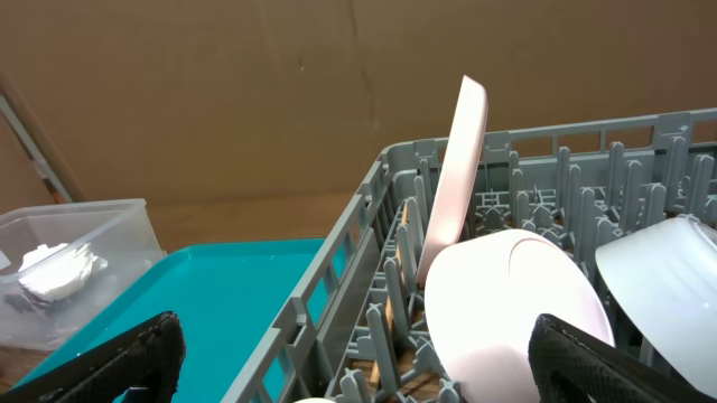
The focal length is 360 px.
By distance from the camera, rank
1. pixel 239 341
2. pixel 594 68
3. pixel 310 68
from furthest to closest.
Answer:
pixel 310 68, pixel 594 68, pixel 239 341

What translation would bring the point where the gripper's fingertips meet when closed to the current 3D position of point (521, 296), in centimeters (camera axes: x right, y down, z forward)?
(9.0, 1.7, 10.1)

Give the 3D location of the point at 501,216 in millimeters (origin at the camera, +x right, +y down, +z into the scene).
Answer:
(182, 21, 452)

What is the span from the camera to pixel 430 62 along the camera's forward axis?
53.4 centimetres

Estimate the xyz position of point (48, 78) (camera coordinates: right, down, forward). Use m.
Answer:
(-0.621, -0.245, 0.728)

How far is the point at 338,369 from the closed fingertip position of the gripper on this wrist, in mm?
215

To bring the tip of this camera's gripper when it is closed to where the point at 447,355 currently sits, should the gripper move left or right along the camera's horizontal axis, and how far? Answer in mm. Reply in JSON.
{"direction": "right", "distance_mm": 52}

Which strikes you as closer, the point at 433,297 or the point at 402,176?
the point at 433,297

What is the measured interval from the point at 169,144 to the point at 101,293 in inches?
13.65

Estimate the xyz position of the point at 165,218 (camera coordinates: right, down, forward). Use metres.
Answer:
(-0.382, 0.038, 0.727)

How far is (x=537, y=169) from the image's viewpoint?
43.8 cm

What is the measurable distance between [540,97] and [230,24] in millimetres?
491

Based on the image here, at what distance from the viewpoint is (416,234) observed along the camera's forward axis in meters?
0.413

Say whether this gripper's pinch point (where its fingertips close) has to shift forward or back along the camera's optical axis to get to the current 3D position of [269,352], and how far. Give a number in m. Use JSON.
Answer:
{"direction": "forward", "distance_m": 0.115}

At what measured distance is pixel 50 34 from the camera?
68.0cm

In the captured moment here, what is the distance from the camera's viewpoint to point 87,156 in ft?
2.616

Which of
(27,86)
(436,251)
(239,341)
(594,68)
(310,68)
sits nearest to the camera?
(436,251)

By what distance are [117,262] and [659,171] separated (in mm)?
689

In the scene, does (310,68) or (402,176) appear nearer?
(402,176)

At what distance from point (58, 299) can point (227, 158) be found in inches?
14.10

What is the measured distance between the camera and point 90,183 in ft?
2.728

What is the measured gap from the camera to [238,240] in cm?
57.9

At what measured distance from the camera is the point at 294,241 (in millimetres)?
497

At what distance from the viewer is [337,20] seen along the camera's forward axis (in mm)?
540

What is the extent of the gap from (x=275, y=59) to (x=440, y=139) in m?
0.302

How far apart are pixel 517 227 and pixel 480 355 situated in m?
0.272
